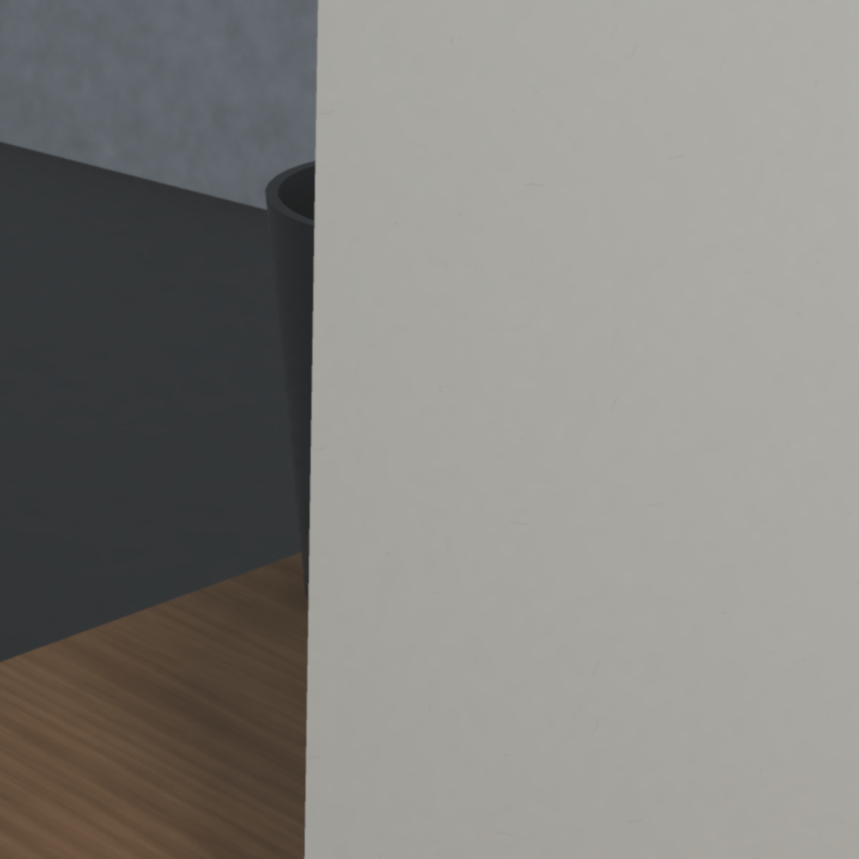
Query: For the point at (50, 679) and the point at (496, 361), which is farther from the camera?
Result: The point at (50, 679)
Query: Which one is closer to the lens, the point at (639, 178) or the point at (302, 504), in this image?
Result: The point at (639, 178)
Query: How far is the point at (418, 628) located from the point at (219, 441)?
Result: 291.2 cm
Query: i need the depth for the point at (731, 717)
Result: 46.2 cm
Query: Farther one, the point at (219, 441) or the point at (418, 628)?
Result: The point at (219, 441)
